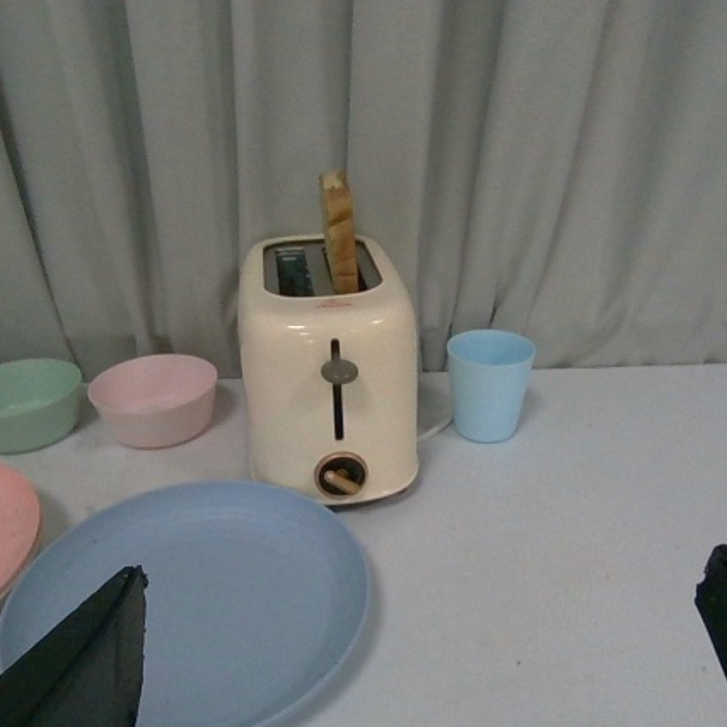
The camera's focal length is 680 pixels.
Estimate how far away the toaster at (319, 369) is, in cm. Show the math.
Physical size ≈ 12.6 cm
Endpoints: (242, 374), (416, 364)
Size in the image = √((416 - 242)² + (374 - 364)²) = 174 px
Depth = focal length · physical size / size in the image = 680 · 12.6 / 174 = 49.2 cm
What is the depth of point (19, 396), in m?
0.68
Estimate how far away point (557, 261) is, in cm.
65.4
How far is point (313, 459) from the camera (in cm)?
49.7
